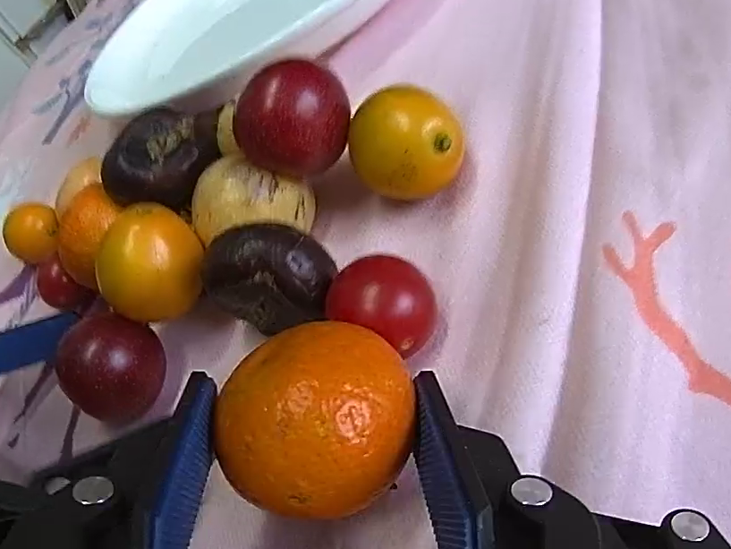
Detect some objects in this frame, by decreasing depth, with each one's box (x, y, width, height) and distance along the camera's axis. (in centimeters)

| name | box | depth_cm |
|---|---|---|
| pale yellow round fruit | [191, 155, 125, 89] | 17.2 |
| dark brown mushroom | [202, 223, 135, 114] | 15.1 |
| red cherry tomato | [326, 255, 111, 102] | 13.6 |

